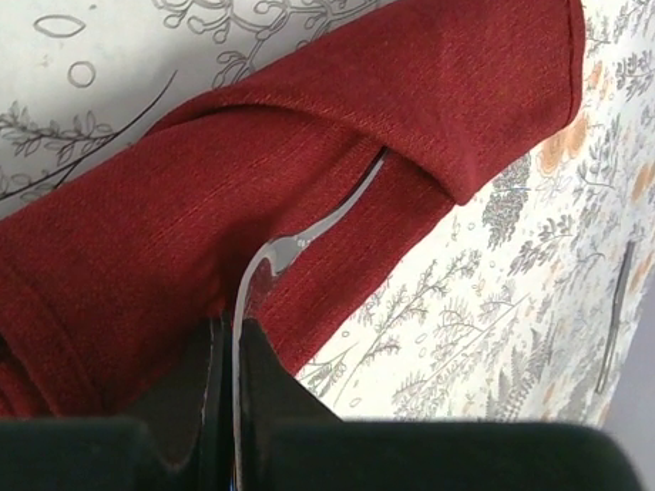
> Which is farther away in this picture, the spot at column 318, row 217 or the spot at column 180, row 61?
the spot at column 318, row 217
> quick q: the spot at column 90, row 103 farther from cam than the spot at column 466, row 191? Write 1 for yes and 0 for no.
0
> Now determine: the spot at column 476, row 349 or the spot at column 2, row 332, which is farther from the camera?
the spot at column 476, row 349
